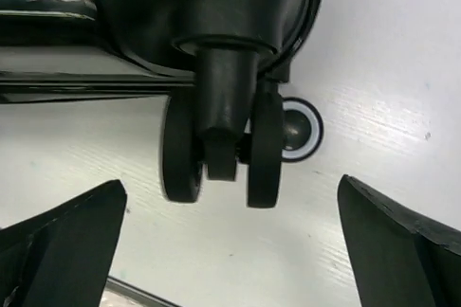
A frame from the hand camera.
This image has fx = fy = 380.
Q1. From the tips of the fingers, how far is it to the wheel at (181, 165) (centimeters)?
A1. 2.2 centimeters

